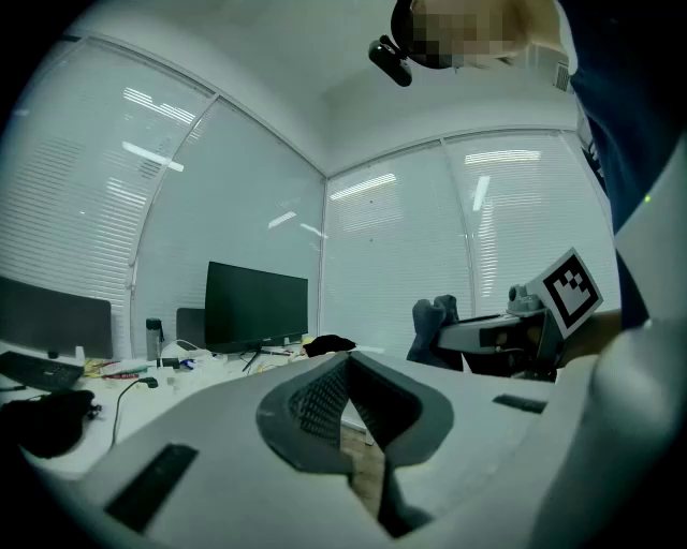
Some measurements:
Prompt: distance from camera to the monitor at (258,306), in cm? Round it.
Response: Looks like 76 centimeters.

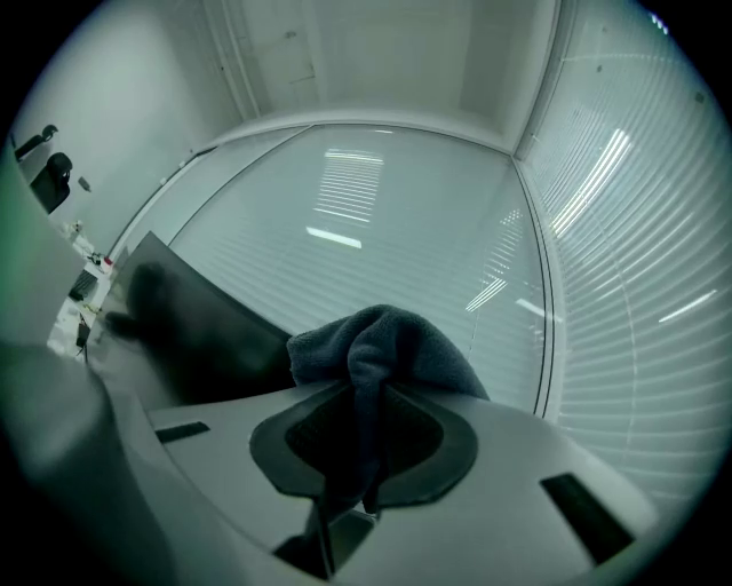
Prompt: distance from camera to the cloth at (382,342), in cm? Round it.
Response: Looks like 9 centimeters.

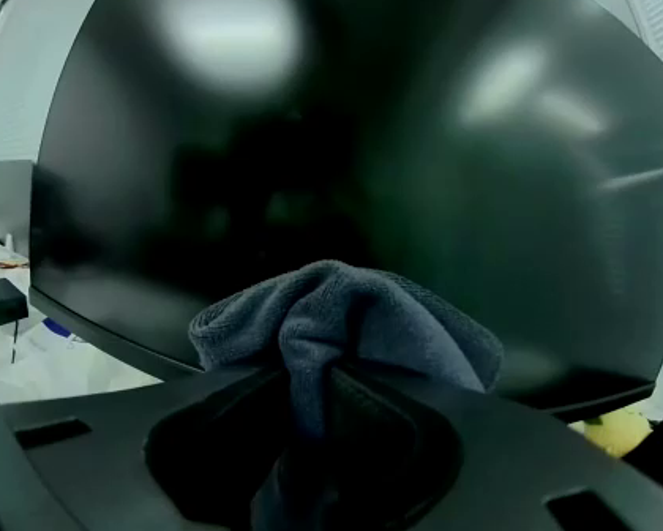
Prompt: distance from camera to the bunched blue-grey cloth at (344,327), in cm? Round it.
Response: Looks like 10 centimeters.

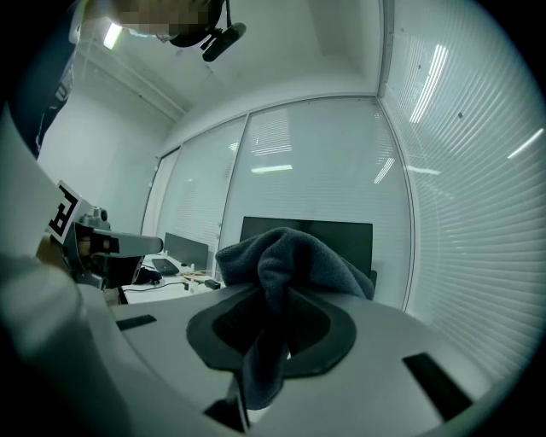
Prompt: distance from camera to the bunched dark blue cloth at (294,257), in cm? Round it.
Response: Looks like 9 centimeters.

